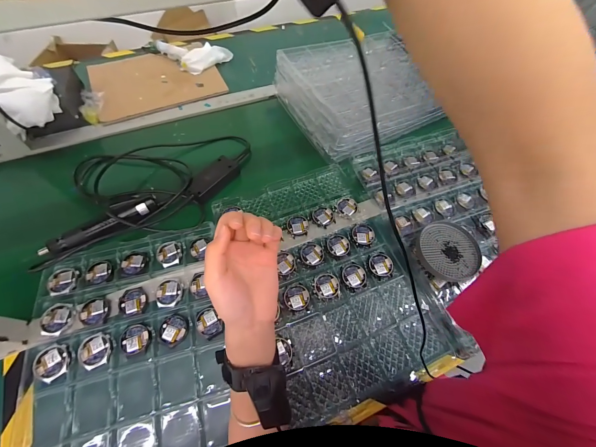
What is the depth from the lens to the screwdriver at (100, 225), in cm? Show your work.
Opposite edges: (37, 252), (158, 201)
True span across the line of sight ~ 25.4 cm
Span in pixels = sqrt((158 - 37)**2 + (252 - 201)**2) = 131 px
Focal length ~ 270 px
Depth = focal length * true span / span in pixels = 270 * 25.4 / 131 = 52.4 cm
